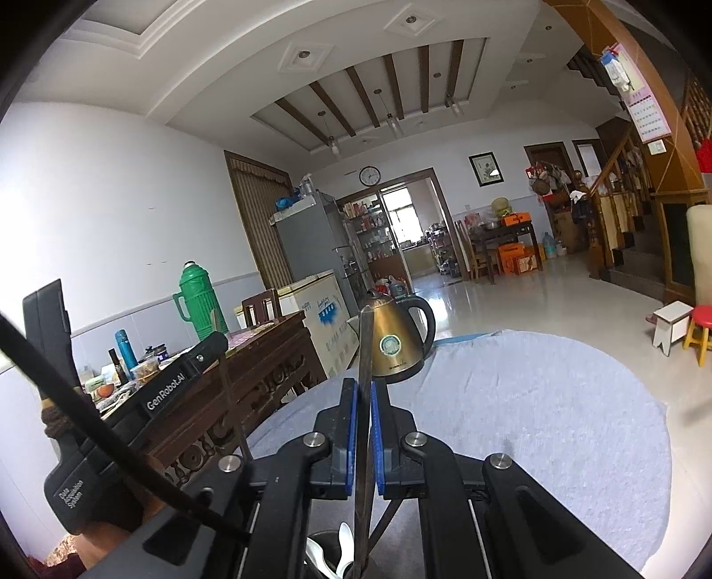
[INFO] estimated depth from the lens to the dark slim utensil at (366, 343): 14.0 centimeters
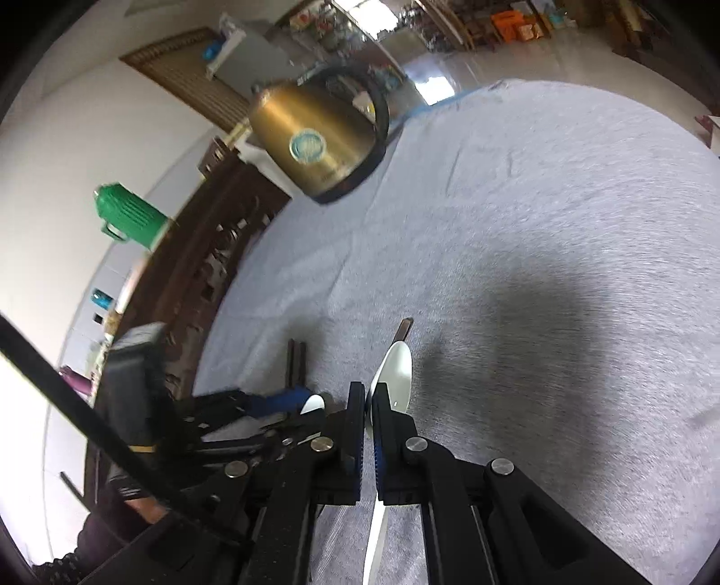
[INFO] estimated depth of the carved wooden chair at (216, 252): 60.9 centimeters
